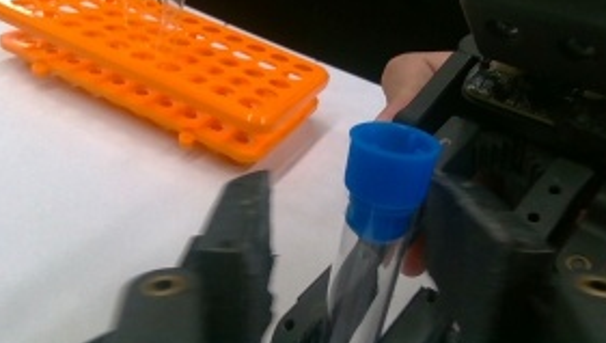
**Question:** Estimate depth: the orange rack located at (169,63). (Unit: inches) Roughly is fine. Just the number.
**Answer:** 13

**Question:** Could you check which is nearer to the camera, the tube located at (363,257) or the surface at (16,231)?
**Answer:** tube located at (363,257)

**Question:** the camera and the surface at (173,70) less than 20 in apart?
**Answer:** yes

**Question:** closest to cam between the surface at (173,203) and the surface at (46,283)?
**Answer:** surface at (46,283)

**Question:** From where this photo was taken, how far away is the surface at (208,184), in inches? Roughly is fine. Just the number.
**Answer:** 13

**Question:** Has the surface at (540,63) got more than 3 in of space between it and the camera?
**Answer:** yes

**Question:** In this picture, how far from the camera is the surface at (533,180), in inches? Roughly is fine. Just the number.
**Answer:** 5

